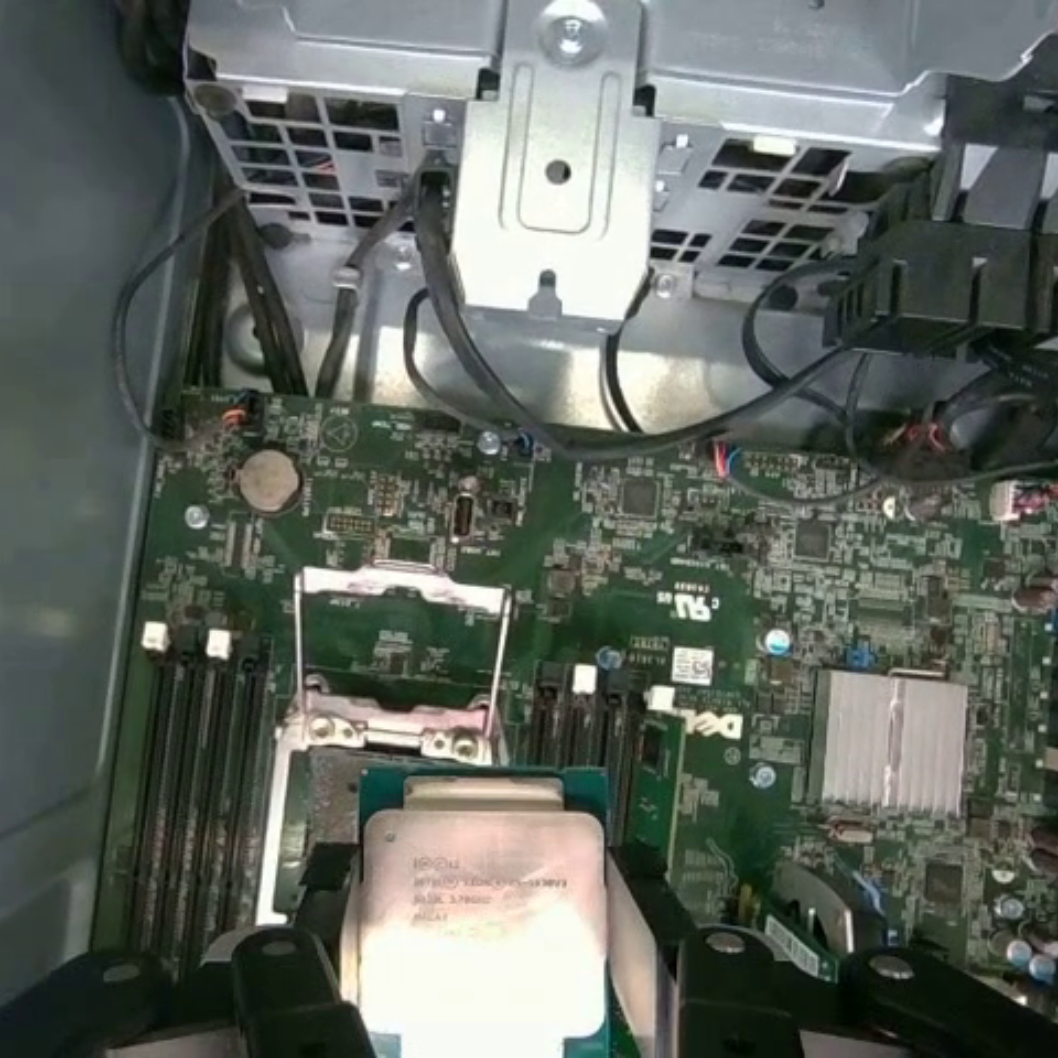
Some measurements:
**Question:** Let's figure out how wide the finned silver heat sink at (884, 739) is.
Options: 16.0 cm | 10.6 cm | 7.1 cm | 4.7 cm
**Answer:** 4.7 cm

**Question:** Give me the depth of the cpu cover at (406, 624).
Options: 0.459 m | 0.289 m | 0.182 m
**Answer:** 0.289 m

